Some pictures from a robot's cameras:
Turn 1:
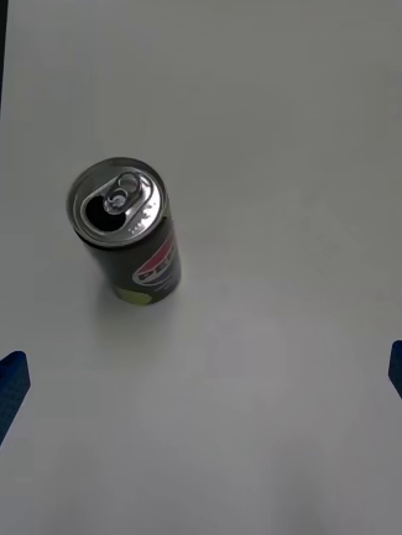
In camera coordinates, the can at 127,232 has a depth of 24.0 cm.
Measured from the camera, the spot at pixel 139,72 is 40.6 cm away.
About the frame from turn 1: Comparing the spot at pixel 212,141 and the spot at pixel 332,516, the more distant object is the spot at pixel 212,141.
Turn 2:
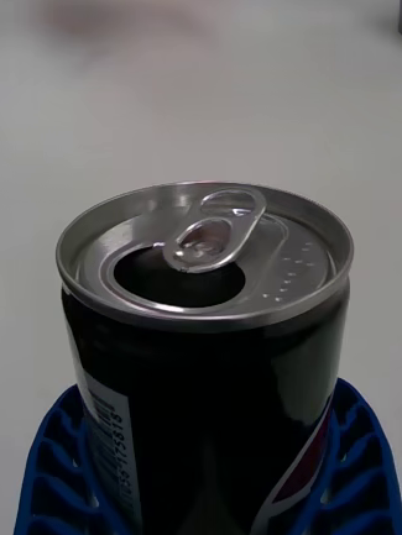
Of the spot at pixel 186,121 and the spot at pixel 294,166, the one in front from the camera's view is the spot at pixel 294,166.
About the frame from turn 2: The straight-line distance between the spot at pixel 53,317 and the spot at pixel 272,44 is 38.5 cm.
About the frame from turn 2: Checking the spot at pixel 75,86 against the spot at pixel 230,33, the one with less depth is the spot at pixel 75,86.
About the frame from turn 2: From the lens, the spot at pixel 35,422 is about 17.7 cm away.
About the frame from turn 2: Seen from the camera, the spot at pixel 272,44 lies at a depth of 47.4 cm.
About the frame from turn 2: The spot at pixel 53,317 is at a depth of 21.4 cm.
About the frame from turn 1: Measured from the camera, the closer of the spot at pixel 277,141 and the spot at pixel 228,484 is the spot at pixel 228,484.
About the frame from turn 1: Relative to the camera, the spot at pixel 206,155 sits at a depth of 37.2 cm.
